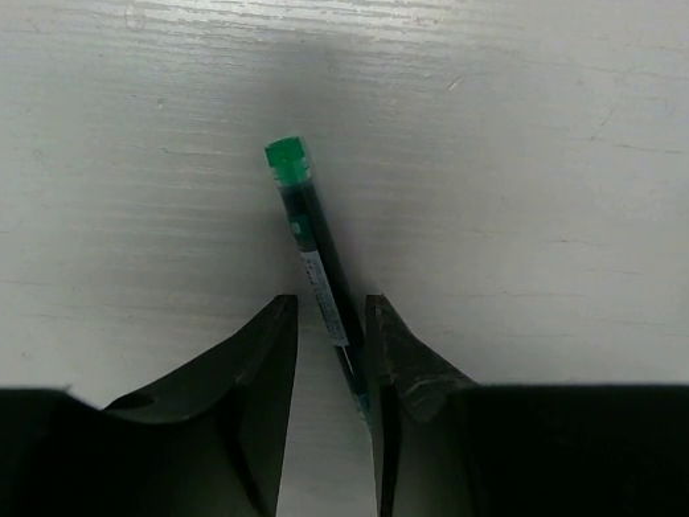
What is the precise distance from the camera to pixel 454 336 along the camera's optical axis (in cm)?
16.0

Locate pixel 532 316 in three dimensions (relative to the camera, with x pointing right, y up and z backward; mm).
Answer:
(58, -18, -159)

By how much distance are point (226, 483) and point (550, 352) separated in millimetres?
123

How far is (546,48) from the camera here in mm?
131

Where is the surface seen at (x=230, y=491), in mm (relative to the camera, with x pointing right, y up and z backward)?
(-16, -34, -75)

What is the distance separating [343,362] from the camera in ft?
0.514

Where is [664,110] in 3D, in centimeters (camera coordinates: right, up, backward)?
(8.7, 4.0, -13.9)

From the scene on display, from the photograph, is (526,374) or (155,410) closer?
(155,410)

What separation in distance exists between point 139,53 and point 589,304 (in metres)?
0.145

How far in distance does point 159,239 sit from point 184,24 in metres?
0.056

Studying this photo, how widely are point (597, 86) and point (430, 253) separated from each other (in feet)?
0.206

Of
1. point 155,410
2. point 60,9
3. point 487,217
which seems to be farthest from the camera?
point 487,217

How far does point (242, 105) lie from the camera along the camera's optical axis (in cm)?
13.1

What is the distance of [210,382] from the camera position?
0.083 meters

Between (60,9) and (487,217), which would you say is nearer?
(60,9)

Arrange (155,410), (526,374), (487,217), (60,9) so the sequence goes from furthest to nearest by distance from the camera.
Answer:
1. (526,374)
2. (487,217)
3. (60,9)
4. (155,410)

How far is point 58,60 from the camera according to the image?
0.407 ft

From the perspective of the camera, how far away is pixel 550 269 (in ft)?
0.505

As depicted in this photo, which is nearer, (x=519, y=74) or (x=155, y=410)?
(x=155, y=410)

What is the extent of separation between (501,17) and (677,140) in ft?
0.204

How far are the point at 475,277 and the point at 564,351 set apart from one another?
0.041 metres

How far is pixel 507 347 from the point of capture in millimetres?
163

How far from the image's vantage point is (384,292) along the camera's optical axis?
153mm
